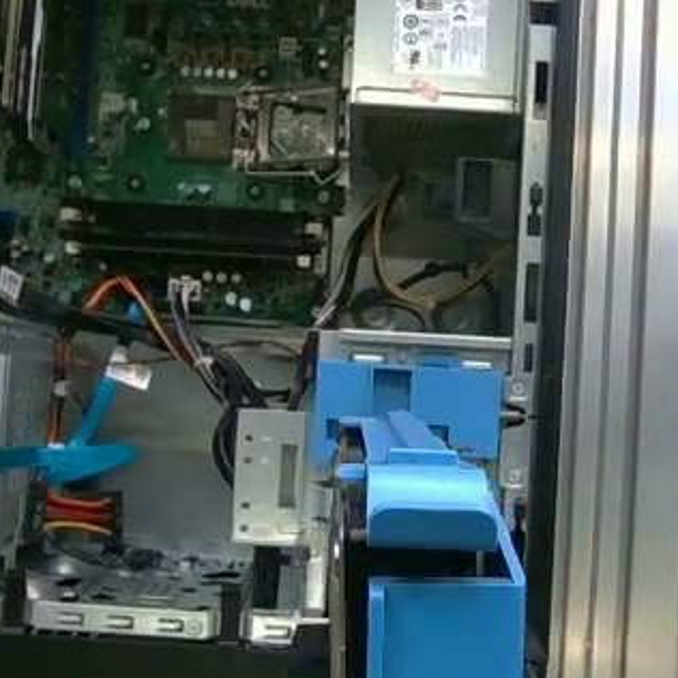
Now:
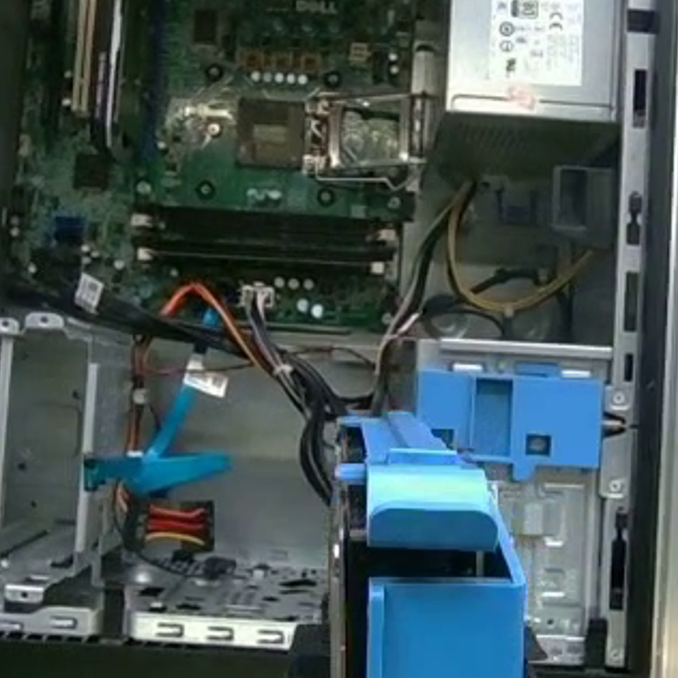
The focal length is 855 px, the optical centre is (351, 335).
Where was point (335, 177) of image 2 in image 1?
[265, 170]
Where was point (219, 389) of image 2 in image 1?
[143, 381]
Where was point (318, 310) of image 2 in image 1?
[247, 303]
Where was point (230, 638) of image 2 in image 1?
[130, 626]
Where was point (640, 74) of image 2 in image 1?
[541, 65]
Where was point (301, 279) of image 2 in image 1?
[229, 273]
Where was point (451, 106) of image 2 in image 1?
[355, 98]
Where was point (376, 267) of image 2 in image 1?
[302, 260]
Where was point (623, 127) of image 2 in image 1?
[525, 119]
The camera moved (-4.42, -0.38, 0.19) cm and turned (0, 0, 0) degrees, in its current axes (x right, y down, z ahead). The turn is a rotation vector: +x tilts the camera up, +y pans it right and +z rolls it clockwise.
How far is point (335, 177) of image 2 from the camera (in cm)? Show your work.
Same point in image 1: (265, 170)
Lens distortion: small
Without the rotation = (265, 170) rotated by (0, 0, 0) degrees = (265, 170)
Shift in x = 265 - 335 = -70 px
Pixels from centre = 265 - 351 = -86 px
Depth = (focal length * move right - pixels from centre * move ahead) / shift = (855 * (-4.42) - (-86) * 0.19) / (-70) = (-3779.1 - (-16.34)) / (-70) = -3762.76 / (-70) = 53.8 cm
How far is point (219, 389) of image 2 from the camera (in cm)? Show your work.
Same point in image 1: (143, 381)
Lens distortion: small
Without the rotation = (143, 381) rotated by (0, 0, 0) degrees = (143, 381)
Shift in x = 143 - 219 = -76 px
Pixels from centre = 143 - 351 = -208 px
Depth = (focal length * move right - pixels from centre * move ahead) / shift = (855 * (-4.42) - (-208) * 0.19) / (-76) = (-3779.1 - (-39.52)) / (-76) = -3739.58 / (-76) = 49.2 cm
